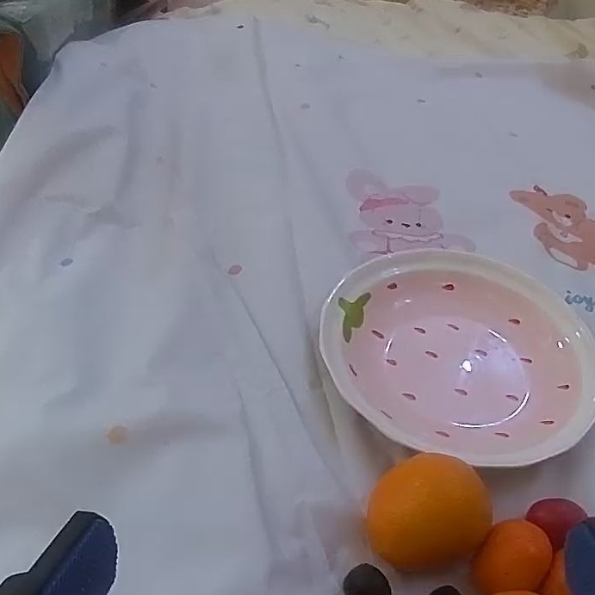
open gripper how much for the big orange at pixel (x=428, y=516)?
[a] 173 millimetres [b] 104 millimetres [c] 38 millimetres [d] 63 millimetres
[d] 63 millimetres

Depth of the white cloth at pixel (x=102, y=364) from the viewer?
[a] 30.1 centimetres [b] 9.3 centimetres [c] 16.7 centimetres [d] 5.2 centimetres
[a] 30.1 centimetres

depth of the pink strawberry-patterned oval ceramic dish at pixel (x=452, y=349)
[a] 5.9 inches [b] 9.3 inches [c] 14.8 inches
[c] 14.8 inches

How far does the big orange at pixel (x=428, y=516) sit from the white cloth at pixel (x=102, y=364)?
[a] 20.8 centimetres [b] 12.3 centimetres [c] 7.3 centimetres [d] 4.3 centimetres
[a] 20.8 centimetres

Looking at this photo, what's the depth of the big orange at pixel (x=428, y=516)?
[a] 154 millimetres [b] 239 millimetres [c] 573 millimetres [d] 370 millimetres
[b] 239 millimetres

